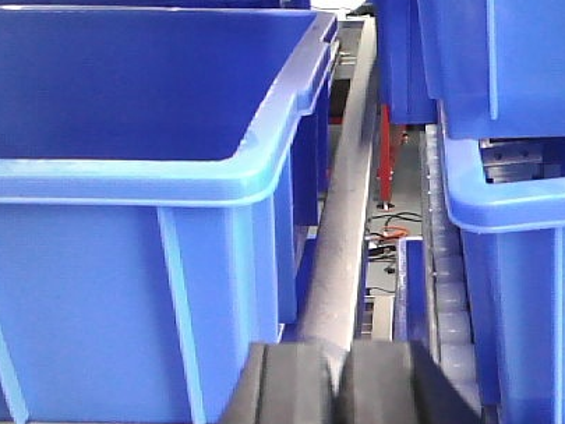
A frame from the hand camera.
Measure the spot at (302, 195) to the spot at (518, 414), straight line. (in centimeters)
23.1 centimetres
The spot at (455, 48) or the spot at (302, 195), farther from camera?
The spot at (302, 195)
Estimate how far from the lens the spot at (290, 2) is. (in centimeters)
90.9 centimetres
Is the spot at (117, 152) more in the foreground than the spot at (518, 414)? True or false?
False
